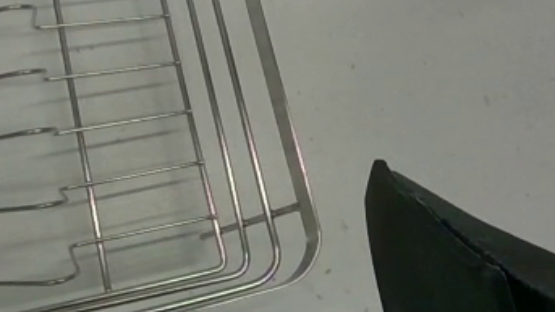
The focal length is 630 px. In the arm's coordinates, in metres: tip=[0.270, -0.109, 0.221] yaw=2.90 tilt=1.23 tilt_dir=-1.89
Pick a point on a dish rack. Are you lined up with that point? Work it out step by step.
Dish rack: at (31, 13)
Spot straight below the gripper: (106, 293)
Offset right in the image ≈ -0.056 m
Offset up in the image ≈ 0.159 m
Image right, in the arm's axes = (cos(yaw), sin(yaw)) = (cos(2.90), sin(2.90)) = (-0.971, 0.239)
Image up, in the arm's axes = (-sin(yaw), cos(yaw)) = (-0.239, -0.971)
Move = offset right × image right + offset up × image up = -0.056 × (-0.971, 0.239) + 0.159 × (-0.239, -0.971) = (0.016, -0.168) m
New position = tip + move = (0.270, -0.109) + (0.016, -0.168) = (0.286, -0.277) m
Distance to move = √(0.016² + (-0.168)²) = 0.169 m
Lined up (within 0.02 m)? 0.169 ≥ 0.02, so no
